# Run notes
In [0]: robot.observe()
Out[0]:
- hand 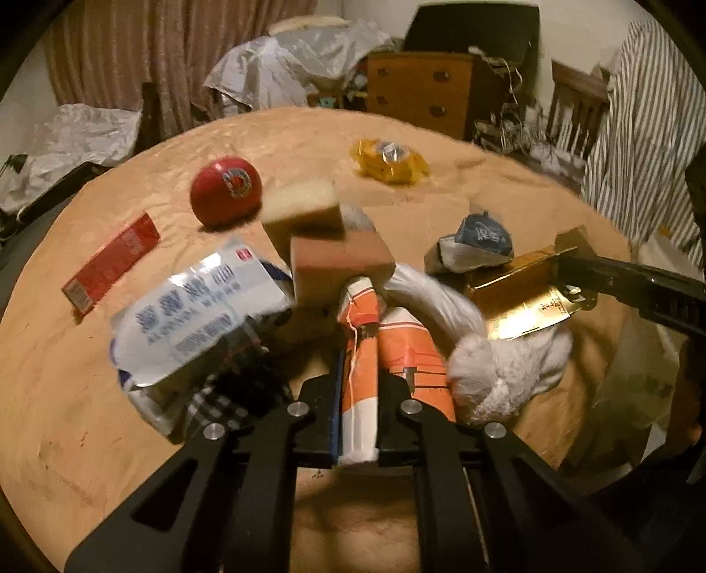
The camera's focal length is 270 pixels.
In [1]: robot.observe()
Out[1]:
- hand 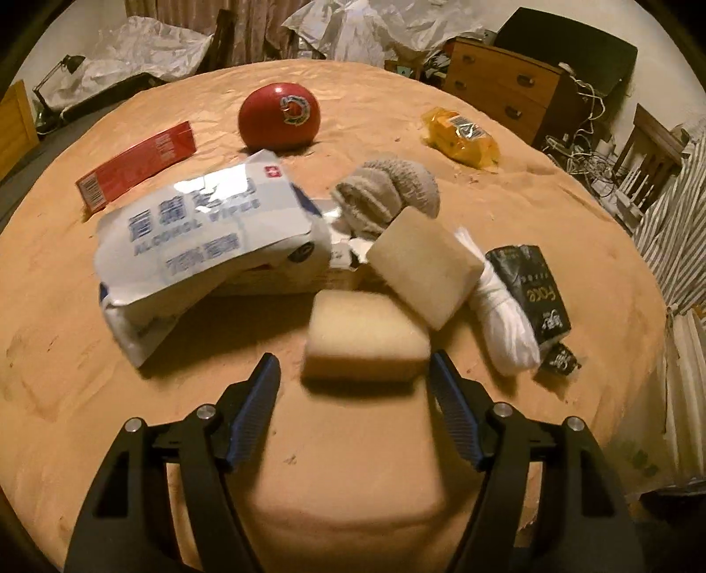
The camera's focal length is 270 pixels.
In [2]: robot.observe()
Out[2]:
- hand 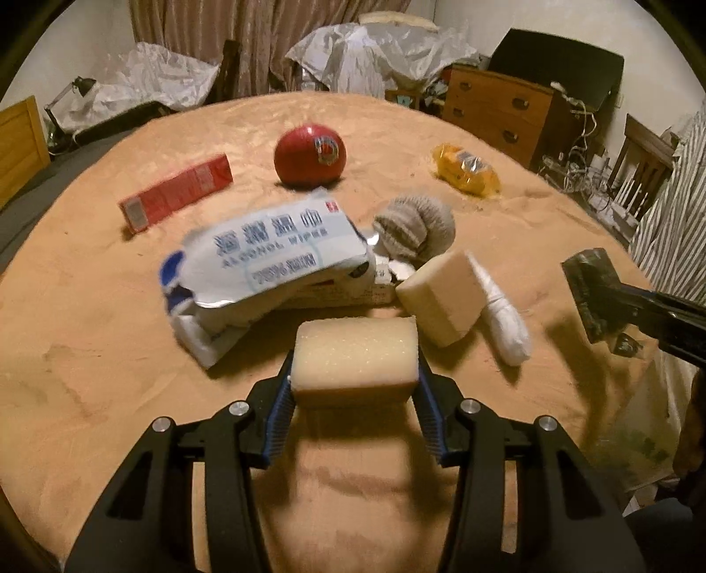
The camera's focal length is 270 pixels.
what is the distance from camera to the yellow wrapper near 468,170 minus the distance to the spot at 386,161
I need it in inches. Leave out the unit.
-2.4
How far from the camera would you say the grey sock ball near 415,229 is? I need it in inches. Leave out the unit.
6.9
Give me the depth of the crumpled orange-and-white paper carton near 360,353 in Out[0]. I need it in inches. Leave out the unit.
3.6
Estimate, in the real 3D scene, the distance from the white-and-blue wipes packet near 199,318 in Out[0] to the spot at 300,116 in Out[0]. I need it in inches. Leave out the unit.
33.3
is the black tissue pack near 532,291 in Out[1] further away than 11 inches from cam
No.
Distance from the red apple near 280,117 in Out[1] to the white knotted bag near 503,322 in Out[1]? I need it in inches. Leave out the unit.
8.5
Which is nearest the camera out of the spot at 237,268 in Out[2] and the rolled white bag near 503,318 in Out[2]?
spot at 237,268 in Out[2]
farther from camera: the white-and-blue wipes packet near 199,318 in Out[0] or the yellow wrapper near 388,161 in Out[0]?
yellow wrapper
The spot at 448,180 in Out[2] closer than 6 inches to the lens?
No.
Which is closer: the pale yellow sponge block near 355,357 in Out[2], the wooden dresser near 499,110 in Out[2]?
pale yellow sponge block
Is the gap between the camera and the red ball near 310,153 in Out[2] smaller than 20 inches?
Yes.
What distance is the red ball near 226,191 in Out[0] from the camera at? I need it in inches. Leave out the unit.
8.5
